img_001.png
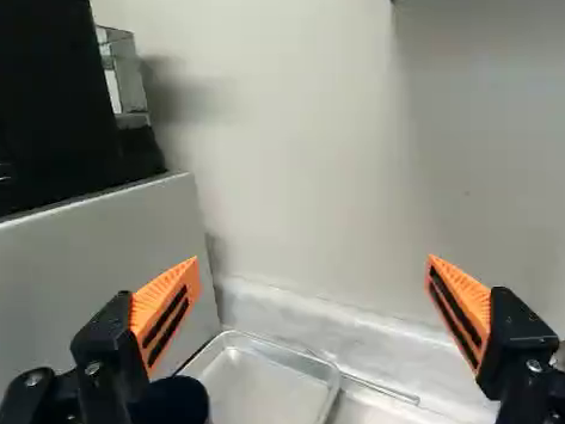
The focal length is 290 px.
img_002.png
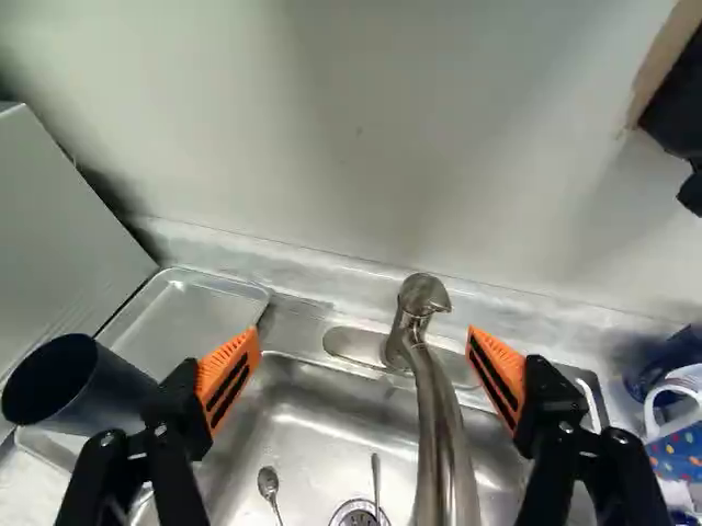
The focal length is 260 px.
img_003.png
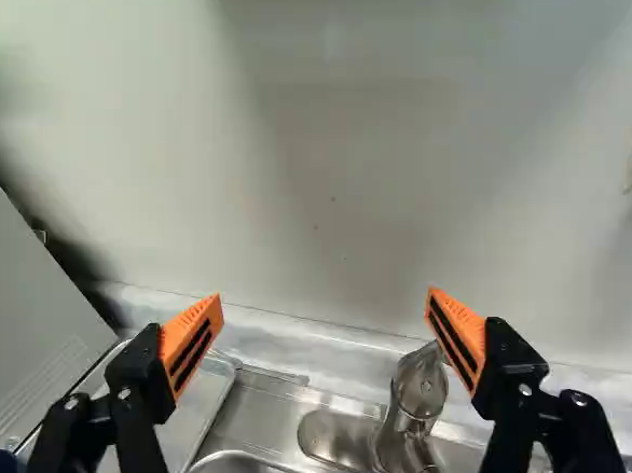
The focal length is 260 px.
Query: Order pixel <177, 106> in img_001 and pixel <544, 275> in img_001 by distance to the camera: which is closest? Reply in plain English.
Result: It's pixel <544, 275> in img_001.
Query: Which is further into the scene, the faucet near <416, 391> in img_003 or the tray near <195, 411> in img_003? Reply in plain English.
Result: The tray is further away.
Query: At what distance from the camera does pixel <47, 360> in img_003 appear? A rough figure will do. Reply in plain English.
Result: Estimated at 35 cm.
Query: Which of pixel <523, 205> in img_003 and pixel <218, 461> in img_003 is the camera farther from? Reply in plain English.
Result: Pixel <218, 461> in img_003 sits farther back.
